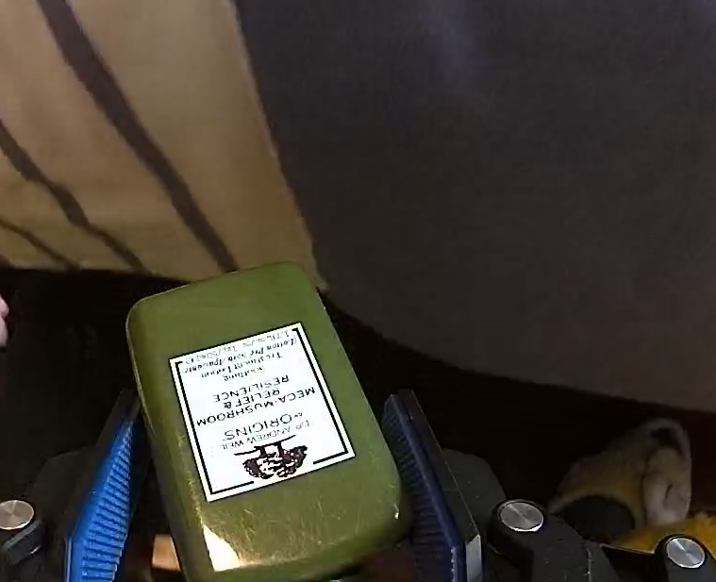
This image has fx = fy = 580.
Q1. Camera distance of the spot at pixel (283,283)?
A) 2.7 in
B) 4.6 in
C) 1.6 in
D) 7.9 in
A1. B) 4.6 in

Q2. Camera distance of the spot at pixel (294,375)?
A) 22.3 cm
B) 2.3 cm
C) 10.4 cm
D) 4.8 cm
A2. C) 10.4 cm

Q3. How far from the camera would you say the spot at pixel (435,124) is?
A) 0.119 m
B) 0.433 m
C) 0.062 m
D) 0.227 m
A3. A) 0.119 m

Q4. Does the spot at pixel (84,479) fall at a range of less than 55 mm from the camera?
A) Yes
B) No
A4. B) No

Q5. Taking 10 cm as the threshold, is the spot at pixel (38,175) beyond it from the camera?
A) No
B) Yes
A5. B) Yes

